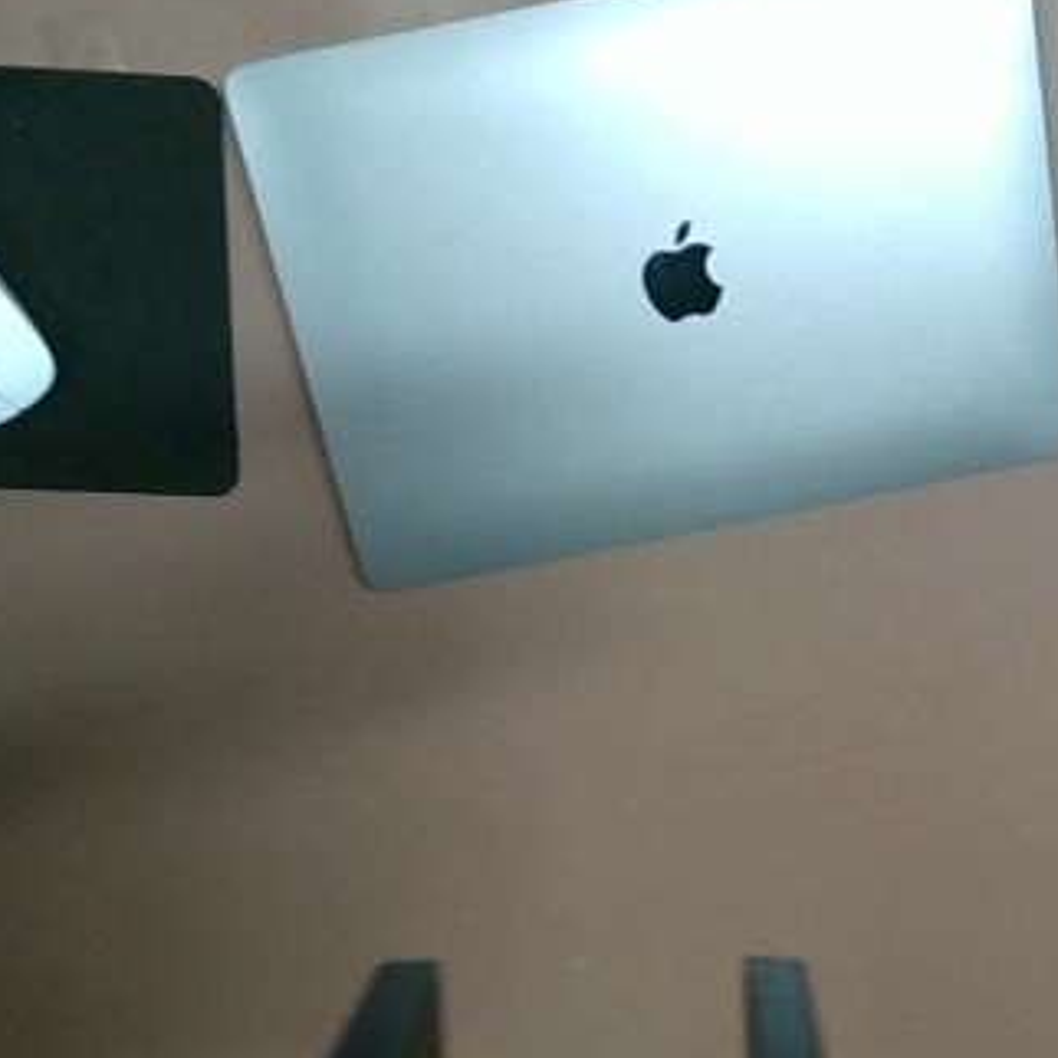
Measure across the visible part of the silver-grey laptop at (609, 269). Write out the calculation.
Physical size ≈ 30.2 cm
Edge pixels: (293, 332), (1048, 183)
Size in pixels = √((1048 - 293)² + (332 - 183)²) = 770 px
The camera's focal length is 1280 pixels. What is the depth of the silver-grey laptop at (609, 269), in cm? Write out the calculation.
Depth = focal length · physical size / size in pixels = 1280 · 30.2 / 770 = 50.2 cm
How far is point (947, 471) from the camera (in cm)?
53.5
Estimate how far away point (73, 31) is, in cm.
46.3
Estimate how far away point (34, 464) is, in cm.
50.9
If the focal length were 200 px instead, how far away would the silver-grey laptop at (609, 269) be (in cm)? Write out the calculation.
Depth = focal length · physical size / size in pixels = 200 · 30.2 / 770 = 7.8 cm
